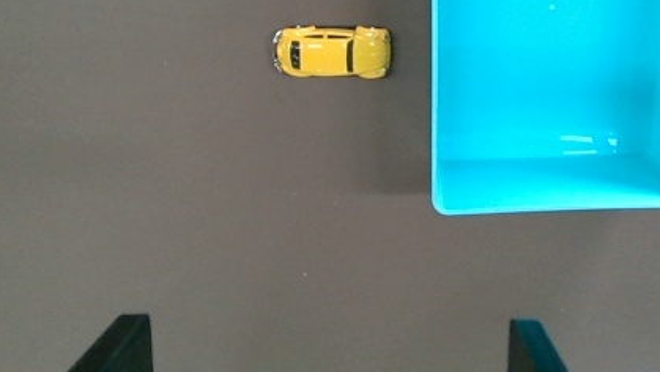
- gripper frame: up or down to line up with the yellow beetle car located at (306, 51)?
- It's up in the gripper's frame.
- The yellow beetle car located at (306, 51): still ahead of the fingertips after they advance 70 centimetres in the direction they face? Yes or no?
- no
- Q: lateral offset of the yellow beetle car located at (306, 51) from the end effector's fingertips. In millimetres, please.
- 48 millimetres left or so.
